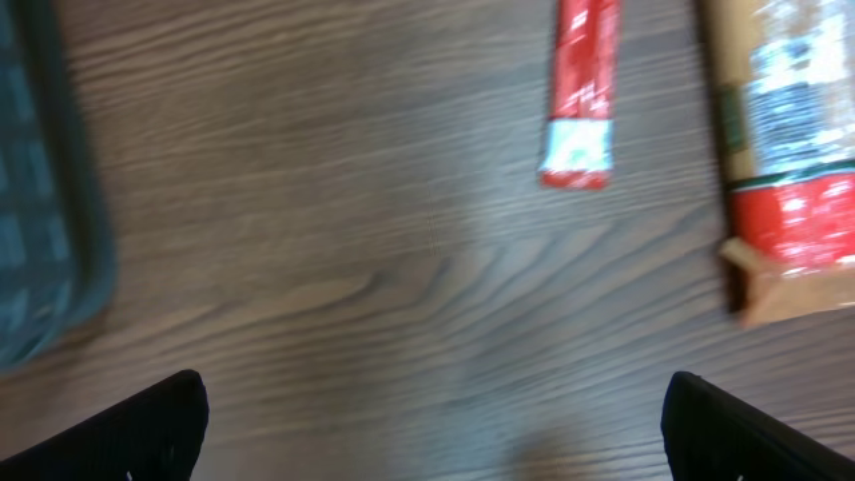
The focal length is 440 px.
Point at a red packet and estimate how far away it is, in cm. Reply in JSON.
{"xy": [577, 165], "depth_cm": 22.1}
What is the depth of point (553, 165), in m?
0.22
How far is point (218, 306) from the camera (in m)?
0.25
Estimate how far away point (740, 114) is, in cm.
20.3
